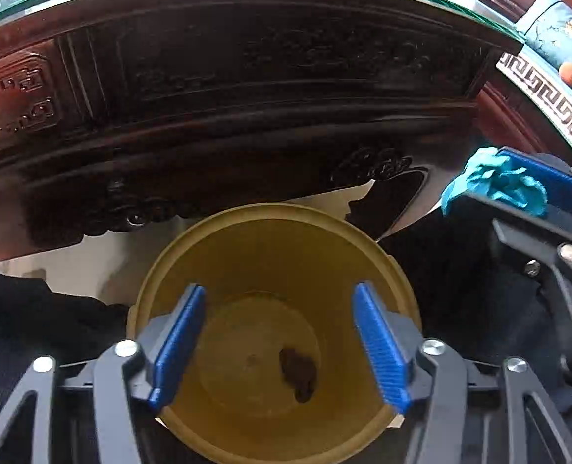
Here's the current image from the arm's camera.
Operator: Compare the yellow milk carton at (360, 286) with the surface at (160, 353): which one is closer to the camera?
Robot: I can't see the yellow milk carton here.
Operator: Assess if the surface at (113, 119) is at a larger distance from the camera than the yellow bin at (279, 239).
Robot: No
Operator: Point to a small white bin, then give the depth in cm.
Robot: I'd need a view that shows the small white bin, and this one doesn't.
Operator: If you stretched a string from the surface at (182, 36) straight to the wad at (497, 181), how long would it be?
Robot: They're about 20.8 cm apart.
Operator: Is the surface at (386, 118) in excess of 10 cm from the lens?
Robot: Yes
